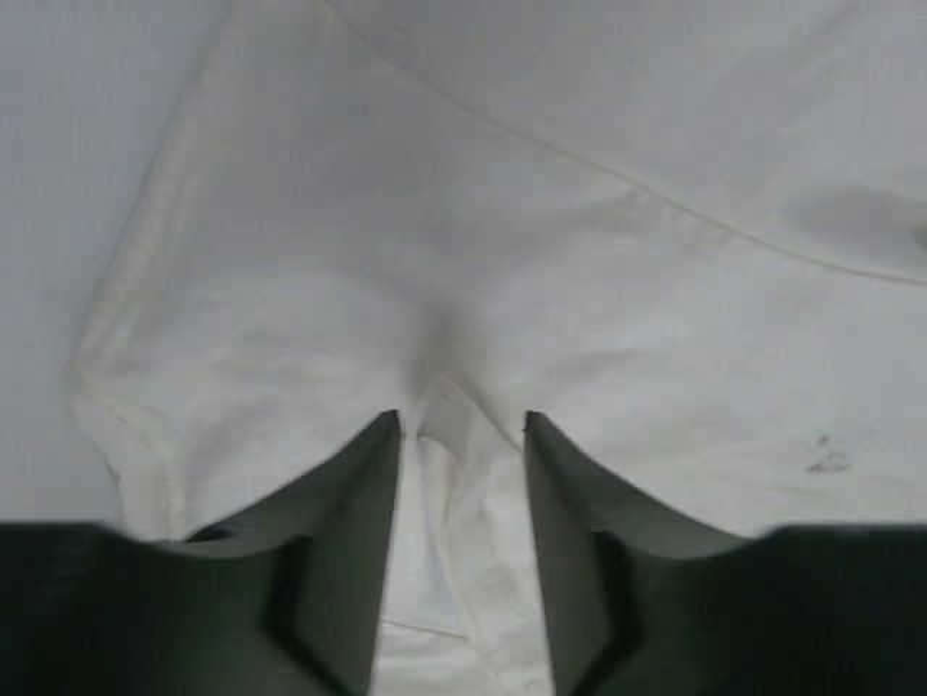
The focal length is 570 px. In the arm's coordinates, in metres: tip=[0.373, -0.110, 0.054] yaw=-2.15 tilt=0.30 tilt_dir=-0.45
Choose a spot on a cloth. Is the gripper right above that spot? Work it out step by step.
Cloth: pixel (464, 290)
Going straight down, the gripper lands at: (468, 337)
Gap right in the image ≈ -0.002 m
Gap up in the image ≈ 0.017 m
Image right, in the arm's axes = (cos(yaw), sin(yaw)) = (cos(-2.15), sin(-2.15)) = (-0.547, -0.837)
Image up, in the arm's axes = (-sin(yaw), cos(yaw)) = (0.837, -0.547)
Move = gap right × image right + gap up × image up = -0.002 × (-0.547, -0.837) + 0.017 × (0.837, -0.547) = (0.015, -0.008) m
Goal = tip + move = (0.373, -0.110) + (0.015, -0.008) = (0.388, -0.118) m
Length of the move = √(0.015² + (-0.008)²) = 0.017 m
Lined up (within 0.02 m)? 0.017 < 0.02, so yes
